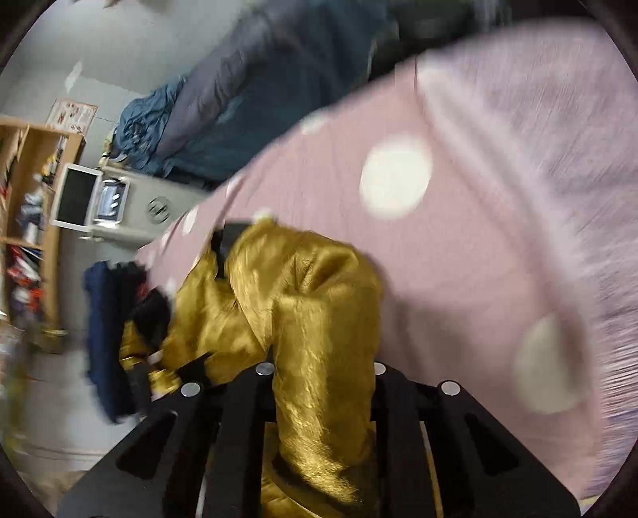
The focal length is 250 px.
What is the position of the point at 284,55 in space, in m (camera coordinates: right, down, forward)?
(-0.085, -0.531, 0.465)

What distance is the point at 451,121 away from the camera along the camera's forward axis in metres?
0.152

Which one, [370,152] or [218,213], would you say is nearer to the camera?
[370,152]

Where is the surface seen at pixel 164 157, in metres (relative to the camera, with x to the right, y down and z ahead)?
(-1.101, -0.730, 1.393)

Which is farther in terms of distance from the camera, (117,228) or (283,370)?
(117,228)

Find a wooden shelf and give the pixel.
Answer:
[31, 222]

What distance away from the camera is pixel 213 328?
0.330m

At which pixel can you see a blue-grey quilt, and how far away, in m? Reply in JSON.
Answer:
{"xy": [259, 91], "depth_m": 0.637}

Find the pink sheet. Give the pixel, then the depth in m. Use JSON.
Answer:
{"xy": [478, 259], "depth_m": 0.140}

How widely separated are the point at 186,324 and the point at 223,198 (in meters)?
0.235

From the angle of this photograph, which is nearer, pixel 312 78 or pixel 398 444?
pixel 398 444

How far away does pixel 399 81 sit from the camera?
0.193 meters

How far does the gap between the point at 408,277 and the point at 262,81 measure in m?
0.725

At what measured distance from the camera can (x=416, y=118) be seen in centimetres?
18.0

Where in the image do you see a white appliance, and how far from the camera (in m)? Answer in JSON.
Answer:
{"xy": [115, 207], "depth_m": 0.969}

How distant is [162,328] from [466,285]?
2.058 feet

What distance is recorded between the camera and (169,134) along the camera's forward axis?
1123mm

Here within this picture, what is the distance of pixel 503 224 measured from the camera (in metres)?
0.126

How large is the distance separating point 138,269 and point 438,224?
976 millimetres

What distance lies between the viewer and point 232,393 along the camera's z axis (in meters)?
0.070

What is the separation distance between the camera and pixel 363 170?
0.710ft
